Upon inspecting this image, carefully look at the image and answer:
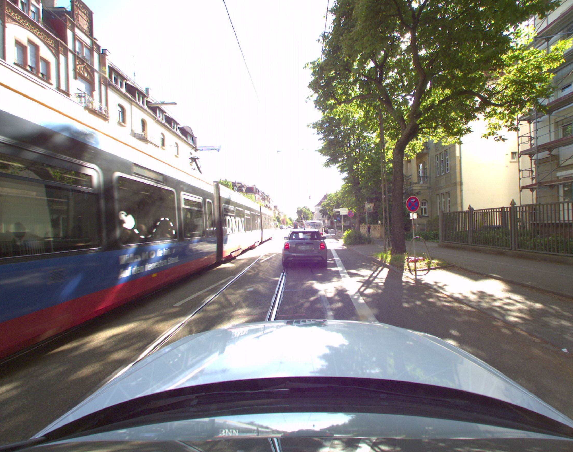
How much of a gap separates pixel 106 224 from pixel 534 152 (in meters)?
20.7

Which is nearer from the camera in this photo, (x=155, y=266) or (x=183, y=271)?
(x=155, y=266)

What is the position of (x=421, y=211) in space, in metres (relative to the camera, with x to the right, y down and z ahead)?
(14.49, -1.53, 25.85)

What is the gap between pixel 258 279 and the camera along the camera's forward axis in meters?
7.28

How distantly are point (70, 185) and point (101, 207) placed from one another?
14.1 feet

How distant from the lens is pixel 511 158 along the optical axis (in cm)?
2107

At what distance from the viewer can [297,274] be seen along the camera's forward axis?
7.90 metres

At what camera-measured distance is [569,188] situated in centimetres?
1302

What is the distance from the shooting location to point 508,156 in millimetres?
21097

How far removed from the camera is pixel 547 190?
1330cm

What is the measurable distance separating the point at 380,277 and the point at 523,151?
549 inches

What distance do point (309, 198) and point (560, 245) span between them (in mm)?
33670

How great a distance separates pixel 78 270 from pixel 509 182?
29.1 meters

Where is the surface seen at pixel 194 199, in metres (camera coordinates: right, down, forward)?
(-2.62, -0.77, 7.45)

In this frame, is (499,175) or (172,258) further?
(499,175)

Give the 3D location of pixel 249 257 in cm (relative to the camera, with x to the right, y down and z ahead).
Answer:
(-183, 157, 1266)

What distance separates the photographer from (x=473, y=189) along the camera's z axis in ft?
69.6

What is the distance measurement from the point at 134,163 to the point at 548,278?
9577 millimetres

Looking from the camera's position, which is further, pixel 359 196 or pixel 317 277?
pixel 359 196

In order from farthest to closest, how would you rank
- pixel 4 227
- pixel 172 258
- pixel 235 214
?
pixel 235 214
pixel 172 258
pixel 4 227

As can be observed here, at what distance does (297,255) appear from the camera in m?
8.90

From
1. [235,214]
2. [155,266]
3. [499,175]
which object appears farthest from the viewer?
[499,175]

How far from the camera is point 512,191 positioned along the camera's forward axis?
69.1 ft
